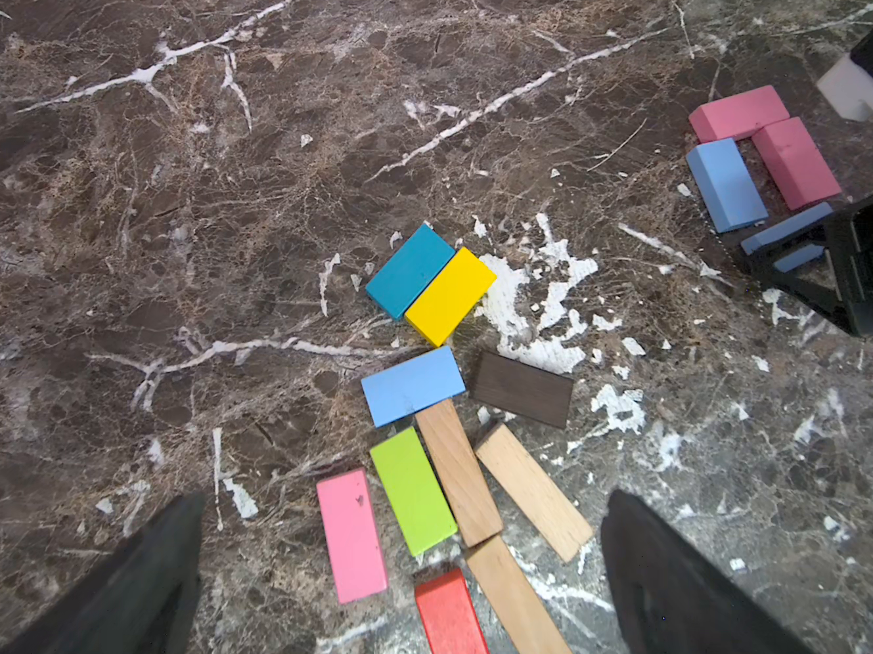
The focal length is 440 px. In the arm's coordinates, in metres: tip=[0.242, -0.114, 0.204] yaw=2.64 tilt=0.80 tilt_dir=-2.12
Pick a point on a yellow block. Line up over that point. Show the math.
Yellow block: at (462, 283)
Going straight down, the gripper lands at: (389, 460)
Offset right in the image ≈ 0.047 m
Offset up in the image ≈ 0.102 m
Image right, in the arm's axes = (cos(yaw), sin(yaw)) = (cos(2.64), sin(2.64)) = (-0.877, 0.481)
Image up, in the arm's axes = (-sin(yaw), cos(yaw)) = (-0.481, -0.877)
Move = offset right × image right + offset up × image up = 0.047 × (-0.877, 0.481) + 0.102 × (-0.481, -0.877) = (-0.090, -0.067) m
Goal = tip + move = (0.242, -0.114) + (-0.090, -0.067) = (0.152, -0.181) m
Distance to move = √((-0.090)² + (-0.067)²) = 0.112 m
Lined up already (within 0.02 m)? 0.112 ≥ 0.02, so no
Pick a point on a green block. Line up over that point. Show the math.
Green block: at (404, 469)
Going straight down, the gripper lands at: (389, 460)
Offset right in the image ≈ 0.009 m
Offset up in the image ≈ -0.005 m
Image right, in the arm's axes = (cos(yaw), sin(yaw)) = (cos(2.64), sin(2.64)) = (-0.877, 0.481)
Image up, in the arm's axes = (-sin(yaw), cos(yaw)) = (-0.481, -0.877)
Move = offset right × image right + offset up × image up = 0.009 × (-0.877, 0.481) + (-0.005) × (-0.481, -0.877) = (-0.005, 0.009) m
Goal = tip + move = (0.242, -0.114) + (-0.005, 0.009) = (0.237, -0.105) m
Distance to move = √((-0.005)² + 0.009²) = 0.010 m
Lined up already (within 0.02 m)? 0.010 < 0.02, so yes
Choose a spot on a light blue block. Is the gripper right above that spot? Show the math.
Light blue block: at (426, 379)
Going straight down, the gripper lands at: (389, 460)
Offset right in the image ≈ 0.022 m
Offset up in the image ≈ 0.044 m
Image right, in the arm's axes = (cos(yaw), sin(yaw)) = (cos(2.64), sin(2.64)) = (-0.877, 0.481)
Image up, in the arm's axes = (-sin(yaw), cos(yaw)) = (-0.481, -0.877)
Move = offset right × image right + offset up × image up = 0.022 × (-0.877, 0.481) + 0.044 × (-0.481, -0.877) = (-0.040, -0.028) m
Goal = tip + move = (0.242, -0.114) + (-0.040, -0.028) = (0.202, -0.142) m
Distance to move = √((-0.040)² + (-0.028)²) = 0.049 m
Lined up (within 0.02 m)? 0.049 ≥ 0.02, so no
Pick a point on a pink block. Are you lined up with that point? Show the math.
Pink block: at (357, 559)
Going straight down, the gripper lands at: (389, 460)
Offset right in the image ≈ -0.019 m
Offset up in the image ≈ -0.049 m
Image right, in the arm's axes = (cos(yaw), sin(yaw)) = (cos(2.64), sin(2.64)) = (-0.877, 0.481)
Image up, in the arm's axes = (-sin(yaw), cos(yaw)) = (-0.481, -0.877)
Move = offset right × image right + offset up × image up = -0.019 × (-0.877, 0.481) + (-0.049) × (-0.481, -0.877) = (0.040, 0.034) m
Goal = tip + move = (0.242, -0.114) + (0.040, 0.034) = (0.282, -0.080) m
Distance to move = √(0.040² + 0.034²) = 0.052 m
Lined up (within 0.02 m)? 0.052 ≥ 0.02, so no
